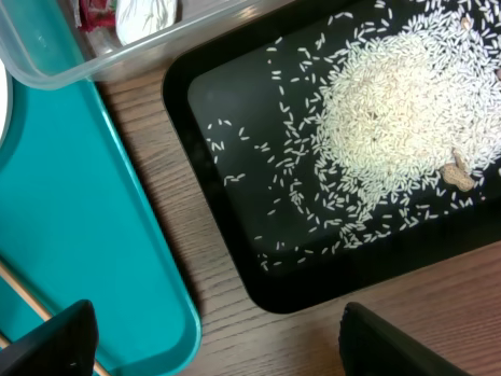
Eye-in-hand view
fingertips—the black tray seen at 328,269 distance?
Answer: 19.6 centimeters
What is the two-direction offset between the gripper axis and the rice seen at 403,97?
Answer: right by 12.9 centimeters, then up by 3.1 centimeters
Teleop check — nudging the hand 30 centimeters forward, would it still be short of the rice seen at 403,97?
Answer: no
